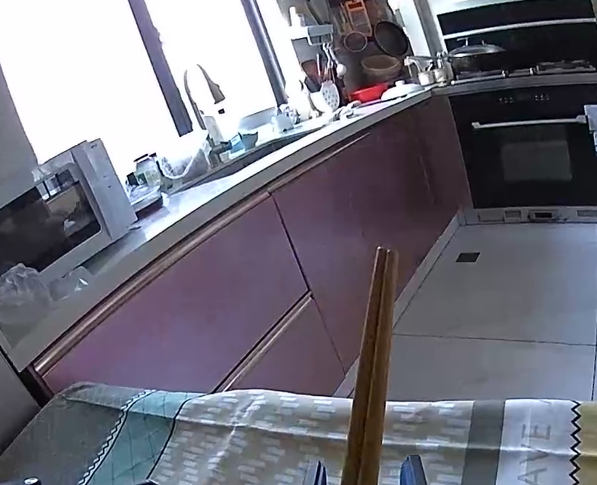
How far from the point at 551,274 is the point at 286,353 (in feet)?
3.982

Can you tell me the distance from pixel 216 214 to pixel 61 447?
2.148 feet

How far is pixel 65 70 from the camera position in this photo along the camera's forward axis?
1.385 metres

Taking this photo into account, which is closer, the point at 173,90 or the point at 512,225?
the point at 173,90

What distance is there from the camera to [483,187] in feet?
7.350

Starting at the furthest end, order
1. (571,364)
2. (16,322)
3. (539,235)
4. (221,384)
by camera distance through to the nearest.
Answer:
1. (539,235)
2. (571,364)
3. (221,384)
4. (16,322)

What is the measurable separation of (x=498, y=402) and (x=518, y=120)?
206.5cm

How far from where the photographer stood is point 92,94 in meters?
1.487

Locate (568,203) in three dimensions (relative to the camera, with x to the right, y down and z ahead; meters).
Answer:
(1.342, -0.272, 1.996)

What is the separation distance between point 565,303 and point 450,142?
41.63 inches

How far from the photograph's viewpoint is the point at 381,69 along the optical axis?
100.14 inches

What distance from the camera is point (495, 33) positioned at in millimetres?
2146

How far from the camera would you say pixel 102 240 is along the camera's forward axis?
936mm

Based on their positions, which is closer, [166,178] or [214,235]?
[214,235]

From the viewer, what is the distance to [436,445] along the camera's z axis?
263mm

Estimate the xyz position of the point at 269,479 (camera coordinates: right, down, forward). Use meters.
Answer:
(-0.026, 0.174, 0.300)

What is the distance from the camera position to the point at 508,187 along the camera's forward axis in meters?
2.163

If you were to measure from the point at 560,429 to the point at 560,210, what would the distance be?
216.7 cm

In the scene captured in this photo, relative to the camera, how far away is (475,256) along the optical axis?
2.020 metres

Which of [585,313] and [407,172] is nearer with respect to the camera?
[585,313]

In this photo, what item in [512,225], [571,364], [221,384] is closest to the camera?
[221,384]

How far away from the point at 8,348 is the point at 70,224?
0.341m

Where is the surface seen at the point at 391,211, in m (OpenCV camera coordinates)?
(0.365, -0.131, 1.767)
